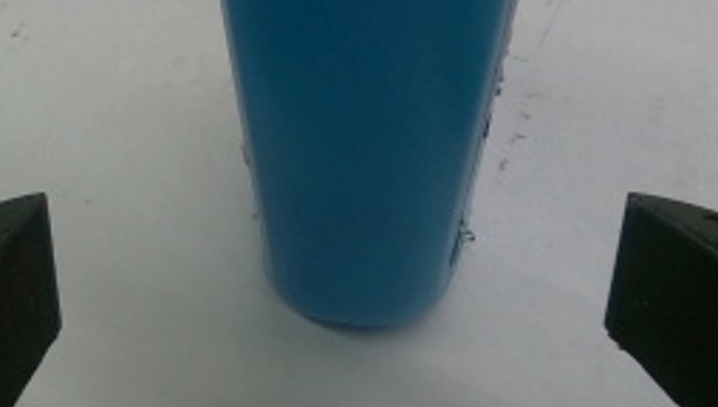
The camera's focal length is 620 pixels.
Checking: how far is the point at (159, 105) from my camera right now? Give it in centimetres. Depth: 18.6 cm.
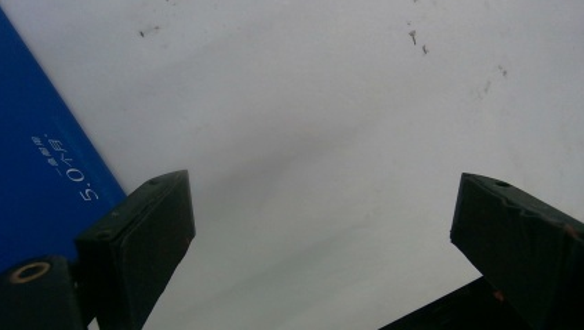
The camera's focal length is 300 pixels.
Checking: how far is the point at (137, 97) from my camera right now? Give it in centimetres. Depth: 15.6 cm.
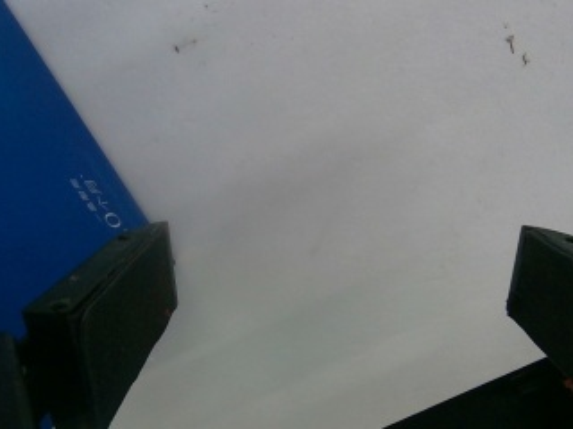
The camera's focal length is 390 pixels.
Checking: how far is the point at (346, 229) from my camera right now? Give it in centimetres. Depth: 18.7 cm.
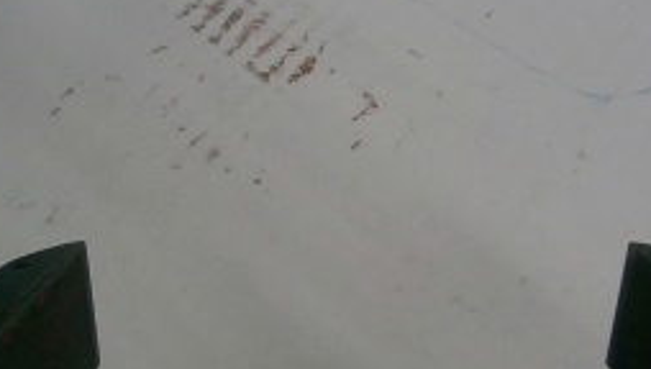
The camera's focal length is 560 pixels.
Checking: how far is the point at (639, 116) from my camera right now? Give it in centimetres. Depth: 22.6 cm.
